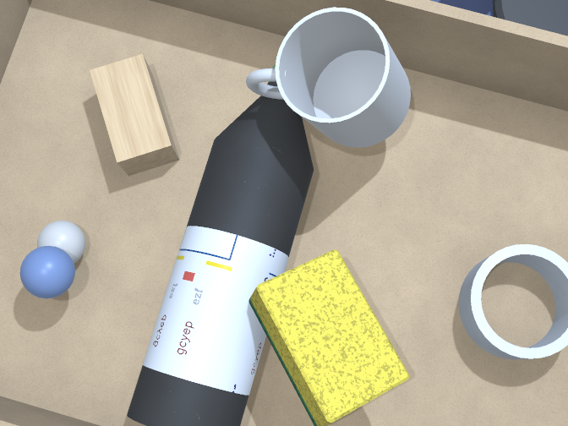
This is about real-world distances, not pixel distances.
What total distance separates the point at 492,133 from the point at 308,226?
18.9cm

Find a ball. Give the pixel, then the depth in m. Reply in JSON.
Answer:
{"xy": [47, 272], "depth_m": 0.611}

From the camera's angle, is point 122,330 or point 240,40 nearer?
point 122,330

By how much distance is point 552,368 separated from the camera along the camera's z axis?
2.156 feet

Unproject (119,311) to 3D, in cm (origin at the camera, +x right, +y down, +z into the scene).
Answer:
(-14.3, 8.6, 67.4)

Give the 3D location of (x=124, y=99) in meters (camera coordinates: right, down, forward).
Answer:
(-0.137, -0.097, 0.664)

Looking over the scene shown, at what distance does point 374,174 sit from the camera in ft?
2.278

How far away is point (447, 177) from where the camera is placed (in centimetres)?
69.2

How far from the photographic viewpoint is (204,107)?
710 millimetres

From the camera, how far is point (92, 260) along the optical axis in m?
0.683

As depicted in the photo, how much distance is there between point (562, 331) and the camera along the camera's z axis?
2.045 feet

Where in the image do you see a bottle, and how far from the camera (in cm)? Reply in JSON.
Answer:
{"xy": [226, 271], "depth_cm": 59.0}

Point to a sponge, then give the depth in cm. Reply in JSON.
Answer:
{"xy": [327, 338], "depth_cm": 55.8}

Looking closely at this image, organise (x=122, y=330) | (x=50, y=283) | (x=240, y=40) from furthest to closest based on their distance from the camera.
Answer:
(x=240, y=40) → (x=122, y=330) → (x=50, y=283)

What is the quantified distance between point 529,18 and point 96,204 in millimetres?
430

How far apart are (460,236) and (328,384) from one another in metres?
0.211

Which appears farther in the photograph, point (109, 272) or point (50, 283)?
point (109, 272)

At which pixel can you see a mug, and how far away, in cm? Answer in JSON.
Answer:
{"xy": [339, 78], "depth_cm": 64.8}

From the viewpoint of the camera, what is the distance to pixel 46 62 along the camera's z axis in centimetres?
72.1

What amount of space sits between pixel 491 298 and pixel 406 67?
0.737 ft

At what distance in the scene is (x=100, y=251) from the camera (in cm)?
68.5
